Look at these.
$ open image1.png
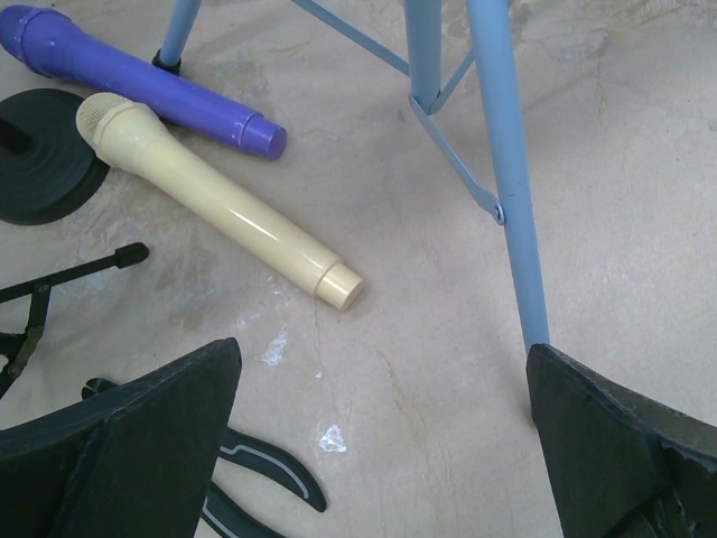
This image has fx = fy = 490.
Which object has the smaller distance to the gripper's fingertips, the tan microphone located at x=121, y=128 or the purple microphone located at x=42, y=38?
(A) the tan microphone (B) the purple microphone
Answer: A
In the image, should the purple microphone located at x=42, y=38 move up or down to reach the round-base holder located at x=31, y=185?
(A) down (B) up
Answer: A
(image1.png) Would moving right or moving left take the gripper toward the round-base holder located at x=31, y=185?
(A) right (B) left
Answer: B
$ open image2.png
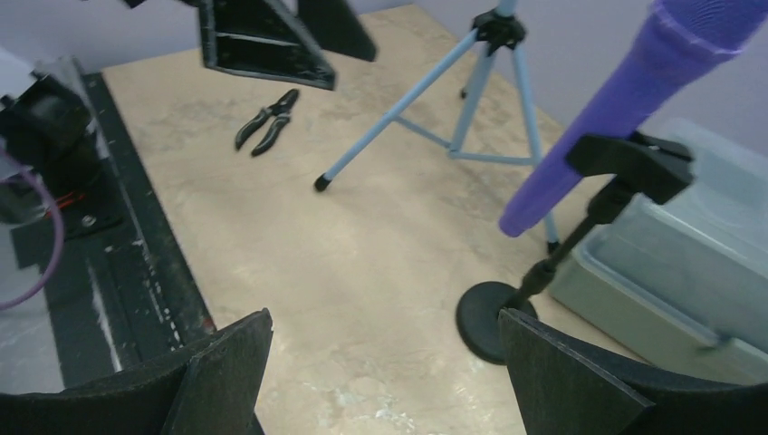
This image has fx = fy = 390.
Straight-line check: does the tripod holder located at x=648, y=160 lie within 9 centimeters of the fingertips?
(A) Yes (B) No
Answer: B
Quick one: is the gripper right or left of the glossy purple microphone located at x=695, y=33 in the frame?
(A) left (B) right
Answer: A
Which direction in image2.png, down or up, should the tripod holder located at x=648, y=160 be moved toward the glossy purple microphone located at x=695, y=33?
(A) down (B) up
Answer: B
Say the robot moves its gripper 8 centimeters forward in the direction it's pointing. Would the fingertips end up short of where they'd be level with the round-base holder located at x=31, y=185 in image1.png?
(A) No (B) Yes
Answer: B
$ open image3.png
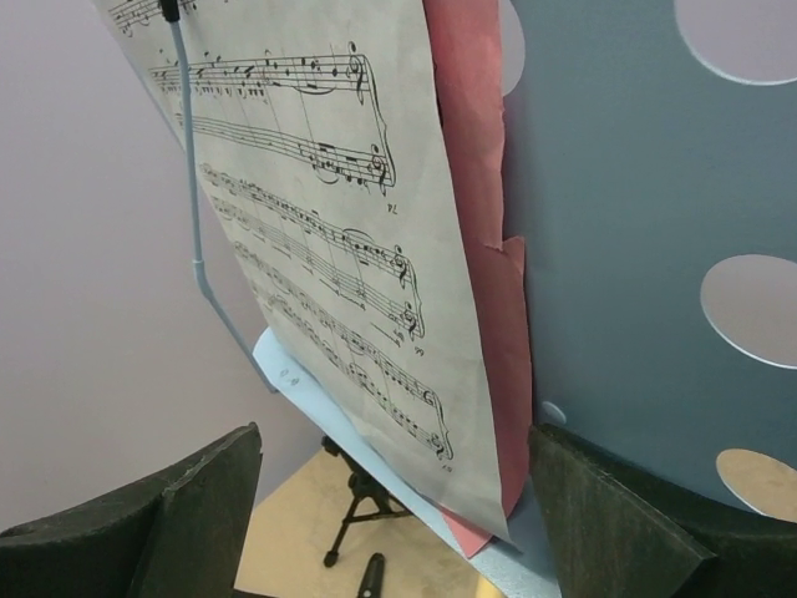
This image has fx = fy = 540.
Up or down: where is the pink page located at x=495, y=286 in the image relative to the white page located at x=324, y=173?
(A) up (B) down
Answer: B
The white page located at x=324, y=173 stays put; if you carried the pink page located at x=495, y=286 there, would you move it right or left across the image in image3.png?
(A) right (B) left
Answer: B
